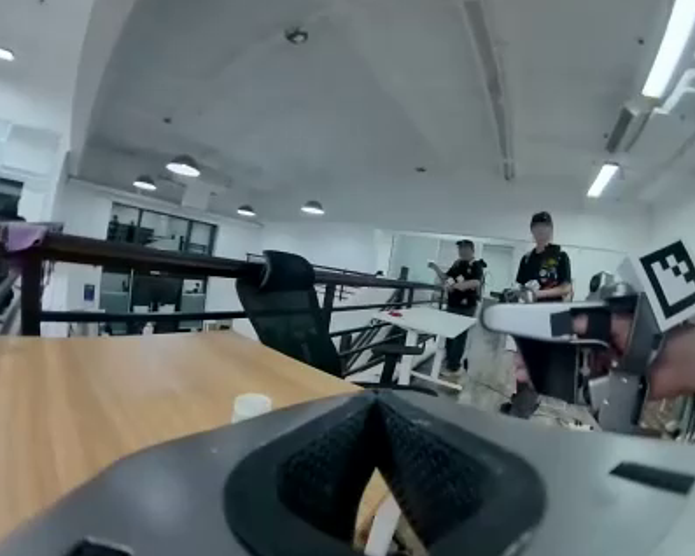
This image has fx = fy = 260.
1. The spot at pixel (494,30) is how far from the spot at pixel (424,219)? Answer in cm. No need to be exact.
411 centimetres
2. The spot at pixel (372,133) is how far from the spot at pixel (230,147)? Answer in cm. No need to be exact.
326 centimetres
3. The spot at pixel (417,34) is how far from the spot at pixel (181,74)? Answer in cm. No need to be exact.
331 centimetres
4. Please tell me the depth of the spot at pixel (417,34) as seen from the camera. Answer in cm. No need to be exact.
202 centimetres
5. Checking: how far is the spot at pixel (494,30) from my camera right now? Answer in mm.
1639 millimetres
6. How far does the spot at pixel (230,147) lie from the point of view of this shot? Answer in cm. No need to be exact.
529 centimetres
